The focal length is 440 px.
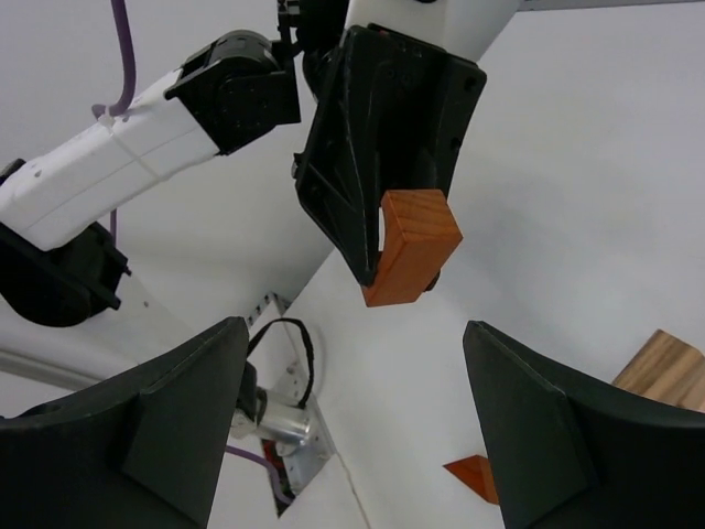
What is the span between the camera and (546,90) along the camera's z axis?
0.603 metres

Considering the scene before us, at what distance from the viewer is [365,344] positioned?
2.082ft

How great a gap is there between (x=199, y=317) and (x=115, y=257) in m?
0.517

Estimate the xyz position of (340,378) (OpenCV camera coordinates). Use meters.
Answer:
(-0.029, 0.160, 0.640)

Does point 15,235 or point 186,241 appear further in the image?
point 186,241

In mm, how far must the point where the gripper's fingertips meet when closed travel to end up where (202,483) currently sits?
64

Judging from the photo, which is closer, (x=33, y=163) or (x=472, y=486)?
(x=33, y=163)

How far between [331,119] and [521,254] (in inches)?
13.74

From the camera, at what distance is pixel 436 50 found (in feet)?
0.750

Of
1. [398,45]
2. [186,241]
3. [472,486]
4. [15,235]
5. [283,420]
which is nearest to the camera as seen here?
[398,45]

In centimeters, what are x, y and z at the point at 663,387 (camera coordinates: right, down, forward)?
(20.3, 7.9, 28.6)

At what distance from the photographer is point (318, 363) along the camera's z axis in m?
0.694

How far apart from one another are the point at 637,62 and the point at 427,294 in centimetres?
37.8

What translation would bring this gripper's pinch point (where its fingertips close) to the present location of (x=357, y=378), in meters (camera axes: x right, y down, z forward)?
(-0.002, 0.132, 0.465)

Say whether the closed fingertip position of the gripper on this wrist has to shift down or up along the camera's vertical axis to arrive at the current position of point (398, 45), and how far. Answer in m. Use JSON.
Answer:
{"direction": "up", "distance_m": 0.137}

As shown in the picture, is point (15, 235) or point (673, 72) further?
point (673, 72)

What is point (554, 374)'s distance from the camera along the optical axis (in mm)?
94

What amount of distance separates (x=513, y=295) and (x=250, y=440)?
1.633 feet

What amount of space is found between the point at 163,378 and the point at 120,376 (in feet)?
0.038

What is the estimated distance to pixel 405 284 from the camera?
0.217 metres

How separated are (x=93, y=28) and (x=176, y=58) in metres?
0.114

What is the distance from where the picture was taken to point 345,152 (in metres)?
0.228

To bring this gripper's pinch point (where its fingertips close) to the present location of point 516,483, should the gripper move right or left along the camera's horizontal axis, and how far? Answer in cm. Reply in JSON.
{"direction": "right", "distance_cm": 3.9}

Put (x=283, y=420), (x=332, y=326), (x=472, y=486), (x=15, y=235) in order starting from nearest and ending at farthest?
(x=15, y=235) < (x=472, y=486) < (x=283, y=420) < (x=332, y=326)

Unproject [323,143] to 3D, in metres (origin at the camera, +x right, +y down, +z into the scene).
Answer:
(-0.021, -0.070, 0.240)

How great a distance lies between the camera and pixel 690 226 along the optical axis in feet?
1.270

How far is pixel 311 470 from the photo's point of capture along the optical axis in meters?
0.584
